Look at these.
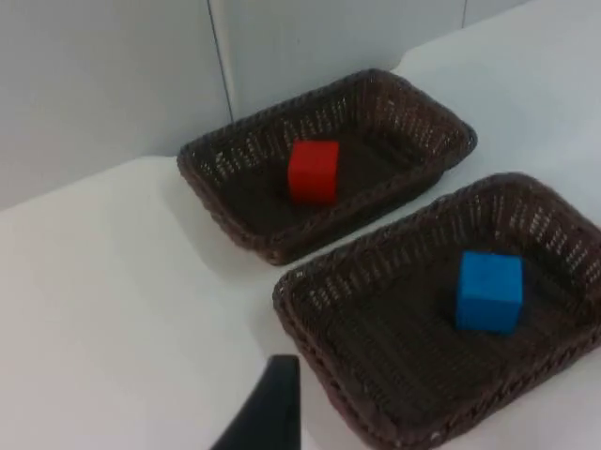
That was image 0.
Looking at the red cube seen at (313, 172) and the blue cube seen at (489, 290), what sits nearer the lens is the blue cube.
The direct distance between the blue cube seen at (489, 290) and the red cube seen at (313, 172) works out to 215 mm.
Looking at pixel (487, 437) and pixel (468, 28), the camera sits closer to pixel (487, 437).
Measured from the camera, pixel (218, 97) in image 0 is 739 mm away.
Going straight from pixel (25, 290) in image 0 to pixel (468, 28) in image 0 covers 726 mm.
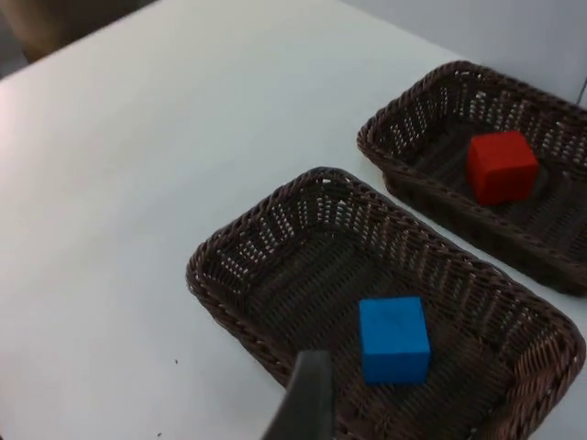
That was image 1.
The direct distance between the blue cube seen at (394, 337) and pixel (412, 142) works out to 268 mm.
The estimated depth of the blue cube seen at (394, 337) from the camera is 428 mm.
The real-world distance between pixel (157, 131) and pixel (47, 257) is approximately 210 mm.
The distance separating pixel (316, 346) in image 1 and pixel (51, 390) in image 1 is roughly 232 mm.
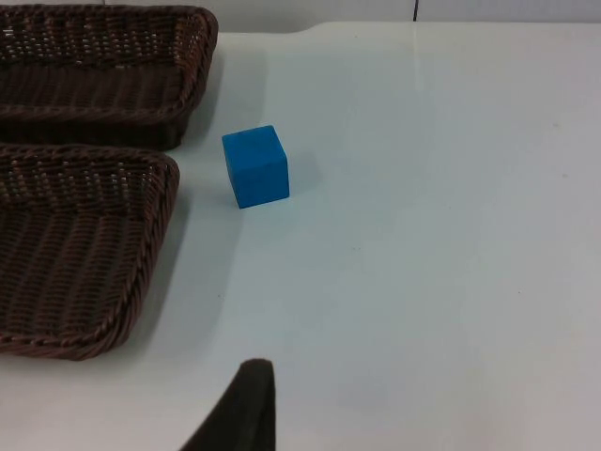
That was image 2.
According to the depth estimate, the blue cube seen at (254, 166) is 491 mm from the camera.
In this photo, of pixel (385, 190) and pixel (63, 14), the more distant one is pixel (63, 14).
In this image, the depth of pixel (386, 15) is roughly 719 mm.
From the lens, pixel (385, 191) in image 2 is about 532 mm away.
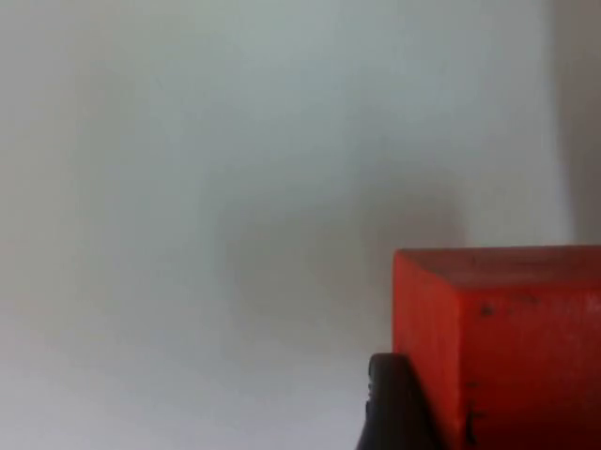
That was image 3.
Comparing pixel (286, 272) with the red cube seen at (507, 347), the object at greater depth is pixel (286, 272).
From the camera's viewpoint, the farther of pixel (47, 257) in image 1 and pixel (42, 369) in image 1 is pixel (47, 257) in image 1.
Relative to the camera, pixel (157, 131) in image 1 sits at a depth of 700 mm.
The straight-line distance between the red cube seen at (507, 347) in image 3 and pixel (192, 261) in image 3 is 89 mm.
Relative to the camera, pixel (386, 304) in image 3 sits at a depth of 163 mm.
